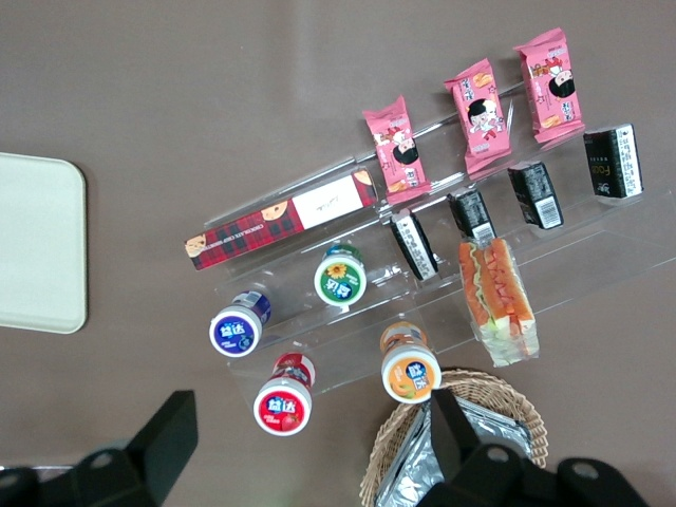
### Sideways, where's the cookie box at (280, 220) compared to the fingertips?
6.5 centimeters left.

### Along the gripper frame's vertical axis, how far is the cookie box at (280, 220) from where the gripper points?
5.1 centimeters up.

